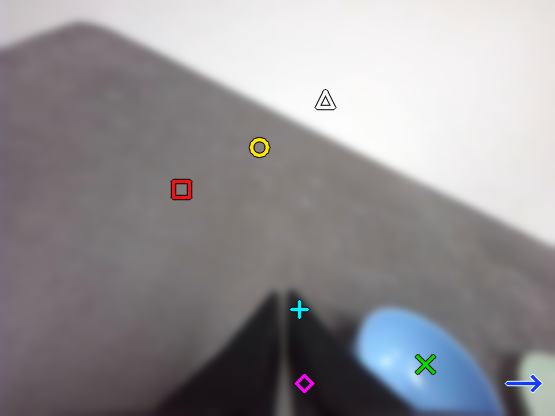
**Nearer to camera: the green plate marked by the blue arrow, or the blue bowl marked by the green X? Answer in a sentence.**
Of the blue bowl marked by the green X and the green plate marked by the blue arrow, the one nearer the lens is the blue bowl.

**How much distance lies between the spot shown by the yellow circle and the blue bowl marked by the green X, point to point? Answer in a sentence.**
The distance from the spot shown by the yellow circle to the blue bowl marked by the green X is 36.9 centimetres.

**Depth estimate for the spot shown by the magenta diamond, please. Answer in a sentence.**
The scene depth at the spot shown by the magenta diamond is 8.4 centimetres.

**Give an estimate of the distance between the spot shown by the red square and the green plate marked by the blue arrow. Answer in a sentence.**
The direct distance between the spot shown by the red square and the green plate marked by the blue arrow works out to 46.6 centimetres.

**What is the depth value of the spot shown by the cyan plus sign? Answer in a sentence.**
The z-distance from the camera to the spot shown by the cyan plus sign is 10.7 centimetres.

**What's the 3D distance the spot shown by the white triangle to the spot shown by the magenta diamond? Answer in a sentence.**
From the spot shown by the white triangle to the spot shown by the magenta diamond it is 67.2 centimetres.

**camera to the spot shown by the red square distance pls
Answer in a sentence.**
The depth of the spot shown by the red square is 42.7 centimetres.

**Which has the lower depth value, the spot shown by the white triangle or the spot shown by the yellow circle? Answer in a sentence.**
The spot shown by the white triangle and the spot shown by the yellow circle differ in depth, and the closer of them is the spot shown by the yellow circle.

